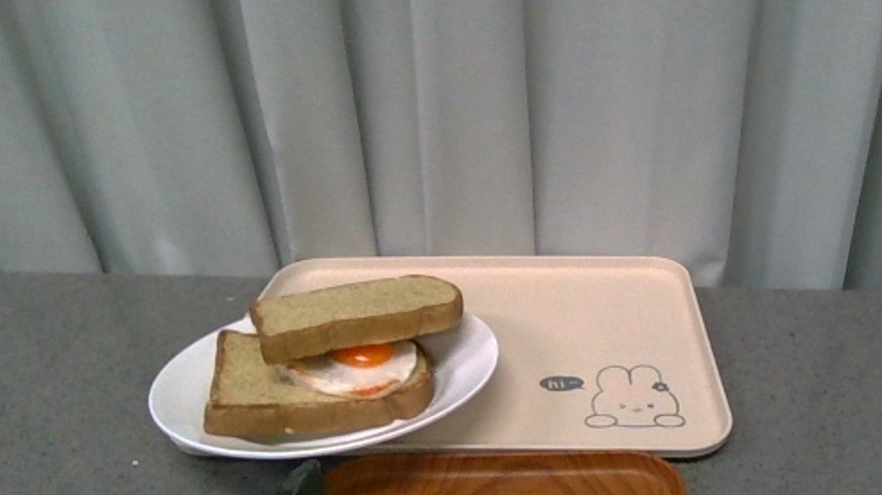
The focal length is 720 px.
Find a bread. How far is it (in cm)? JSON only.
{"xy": [389, 309], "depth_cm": 46.8}
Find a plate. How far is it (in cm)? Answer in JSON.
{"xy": [465, 354], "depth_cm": 52.8}
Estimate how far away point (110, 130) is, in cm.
61.8
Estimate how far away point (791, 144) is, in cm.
60.7
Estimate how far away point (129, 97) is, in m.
0.594
